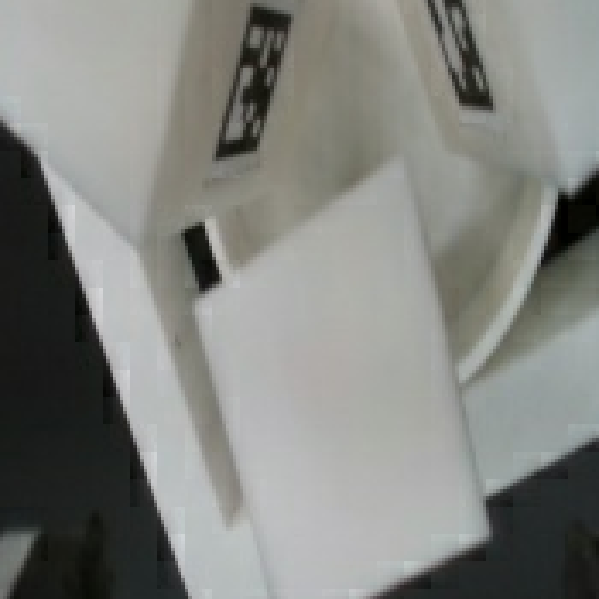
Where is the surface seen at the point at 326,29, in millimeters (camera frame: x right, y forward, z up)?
(8, 152, 43)

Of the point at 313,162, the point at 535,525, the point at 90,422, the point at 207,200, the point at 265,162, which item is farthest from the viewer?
the point at 90,422

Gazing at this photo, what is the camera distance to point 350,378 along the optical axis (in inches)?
3.20

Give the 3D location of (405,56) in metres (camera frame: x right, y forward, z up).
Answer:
(0.032, 0.160, 0.041)

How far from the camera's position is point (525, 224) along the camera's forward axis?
15.1 centimetres

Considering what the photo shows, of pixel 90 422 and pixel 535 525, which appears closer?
pixel 535 525

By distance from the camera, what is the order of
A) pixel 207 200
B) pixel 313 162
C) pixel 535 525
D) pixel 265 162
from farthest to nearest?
pixel 535 525 → pixel 313 162 → pixel 265 162 → pixel 207 200

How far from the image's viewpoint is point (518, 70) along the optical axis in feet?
0.275

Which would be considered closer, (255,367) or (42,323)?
(255,367)

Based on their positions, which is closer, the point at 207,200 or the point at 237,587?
the point at 207,200

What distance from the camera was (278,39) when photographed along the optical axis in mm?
122

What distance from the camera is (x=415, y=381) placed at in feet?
0.262

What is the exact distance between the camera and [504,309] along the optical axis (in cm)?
14.7

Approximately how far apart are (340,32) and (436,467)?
0.327 ft

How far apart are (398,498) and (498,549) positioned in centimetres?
13.2

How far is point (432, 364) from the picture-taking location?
79 millimetres

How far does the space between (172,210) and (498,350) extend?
0.329 ft

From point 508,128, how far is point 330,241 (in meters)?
0.039

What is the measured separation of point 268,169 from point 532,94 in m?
0.077

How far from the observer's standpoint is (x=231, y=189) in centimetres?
12.7

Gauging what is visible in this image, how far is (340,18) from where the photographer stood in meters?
0.161

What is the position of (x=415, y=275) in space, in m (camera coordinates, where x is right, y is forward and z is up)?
(0.017, 0.077, 0.002)
